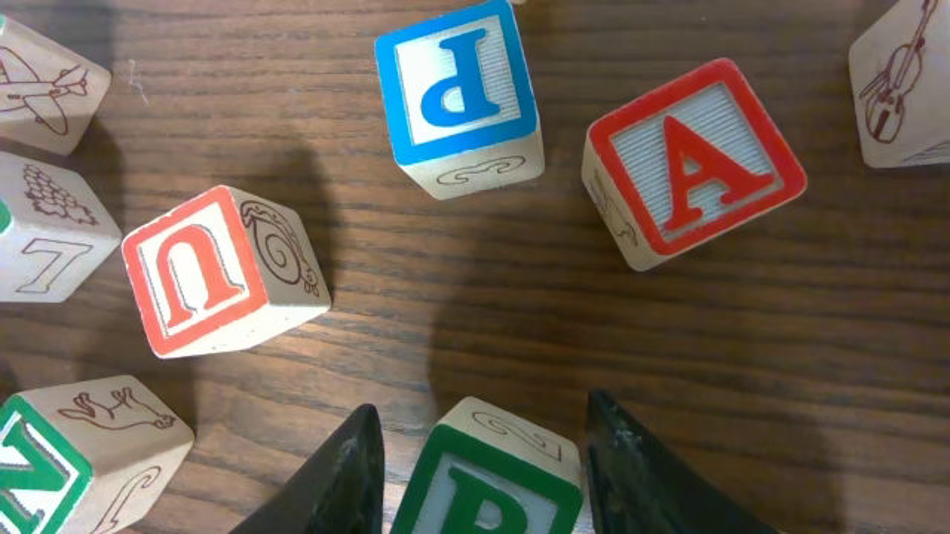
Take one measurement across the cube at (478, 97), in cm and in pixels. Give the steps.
True size ≈ 2.9 cm
Endpoints: (387, 119), (530, 85)
Size in the image = sqrt((530 - 387)^2 + (119 - 85)^2) = 147 px
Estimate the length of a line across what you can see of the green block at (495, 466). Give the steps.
True size ≈ 3.2 cm
Endpoints: (417, 466), (579, 466)
Size in the image = 579 - 417 = 162 px
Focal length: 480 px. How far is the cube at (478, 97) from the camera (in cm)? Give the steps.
Depth = focal length * true size / size in the image = 480 * 2.9 / 147 = 9.5 cm
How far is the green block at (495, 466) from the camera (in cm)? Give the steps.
Depth = focal length * true size / size in the image = 480 * 3.2 / 162 = 9.5 cm
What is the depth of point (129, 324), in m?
0.140
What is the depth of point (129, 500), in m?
0.120
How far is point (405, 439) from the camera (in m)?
0.122
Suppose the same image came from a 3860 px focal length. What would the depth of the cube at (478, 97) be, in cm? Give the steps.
Depth = focal length * true size / size in the image = 3860 * 2.9 / 147 = 76.1 cm
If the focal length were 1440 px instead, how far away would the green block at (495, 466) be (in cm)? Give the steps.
Depth = focal length * true size / size in the image = 1440 * 3.2 / 162 = 28.4 cm
